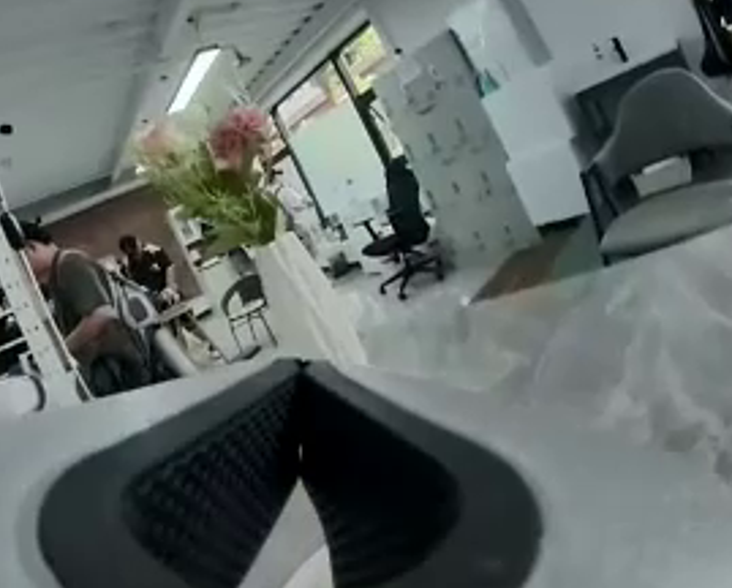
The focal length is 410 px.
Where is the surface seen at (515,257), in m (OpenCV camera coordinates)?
(1.107, -0.236, 3.037)

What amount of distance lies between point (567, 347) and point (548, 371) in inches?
1.45

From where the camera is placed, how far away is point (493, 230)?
126.65 inches

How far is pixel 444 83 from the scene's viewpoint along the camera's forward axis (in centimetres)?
276.7

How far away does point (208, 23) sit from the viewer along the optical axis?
2.671 meters

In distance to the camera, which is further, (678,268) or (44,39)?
(44,39)

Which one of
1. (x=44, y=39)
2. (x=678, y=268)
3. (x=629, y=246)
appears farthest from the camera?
(x=44, y=39)

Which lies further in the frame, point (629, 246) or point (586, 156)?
point (586, 156)

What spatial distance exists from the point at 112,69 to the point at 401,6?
2.586 meters

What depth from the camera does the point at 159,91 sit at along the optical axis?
3.200m

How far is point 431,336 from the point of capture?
0.569 meters

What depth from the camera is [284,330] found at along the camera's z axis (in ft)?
1.418

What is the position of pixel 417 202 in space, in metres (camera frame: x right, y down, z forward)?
(0.495, -0.830, 3.800)

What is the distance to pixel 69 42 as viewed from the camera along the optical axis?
198.1cm

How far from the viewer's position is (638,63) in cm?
214.1

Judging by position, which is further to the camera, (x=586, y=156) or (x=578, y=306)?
(x=586, y=156)

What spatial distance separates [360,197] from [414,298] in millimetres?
1641

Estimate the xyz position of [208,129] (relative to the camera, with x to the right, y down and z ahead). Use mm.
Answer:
(-145, -146, 336)

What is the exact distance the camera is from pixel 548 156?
2518 millimetres

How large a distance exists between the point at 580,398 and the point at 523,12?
120.60 inches

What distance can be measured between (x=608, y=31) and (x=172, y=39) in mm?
3066

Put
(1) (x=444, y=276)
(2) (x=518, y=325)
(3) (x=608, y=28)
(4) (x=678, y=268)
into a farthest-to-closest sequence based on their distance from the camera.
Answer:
(1) (x=444, y=276) > (3) (x=608, y=28) > (2) (x=518, y=325) > (4) (x=678, y=268)

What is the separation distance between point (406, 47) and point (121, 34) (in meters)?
2.416
